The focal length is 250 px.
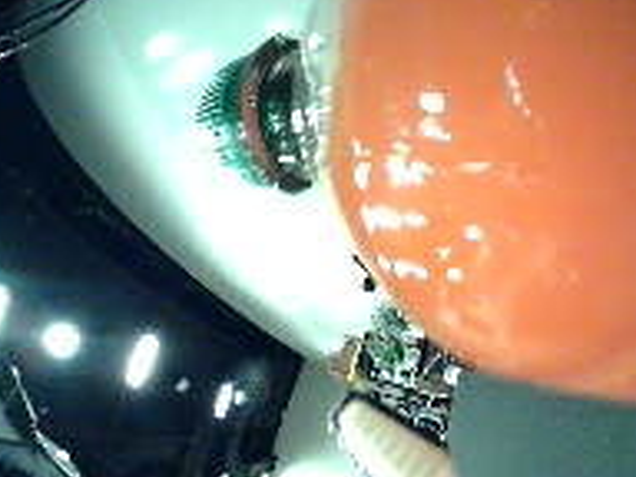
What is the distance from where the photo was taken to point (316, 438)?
16.715 feet

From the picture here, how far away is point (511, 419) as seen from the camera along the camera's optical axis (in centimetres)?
21.9

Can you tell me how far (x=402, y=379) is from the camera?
5.087 feet

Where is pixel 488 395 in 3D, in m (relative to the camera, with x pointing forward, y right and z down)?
(0.336, 0.311, 0.285)

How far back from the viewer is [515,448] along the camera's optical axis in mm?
175

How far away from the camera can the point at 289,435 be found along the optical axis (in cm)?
532.1

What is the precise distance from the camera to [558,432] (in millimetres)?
117

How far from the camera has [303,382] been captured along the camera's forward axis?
627.0 centimetres

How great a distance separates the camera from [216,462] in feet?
11.83

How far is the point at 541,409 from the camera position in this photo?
0.534 feet

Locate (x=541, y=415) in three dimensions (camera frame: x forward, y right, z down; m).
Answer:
(0.157, 0.238, 0.184)
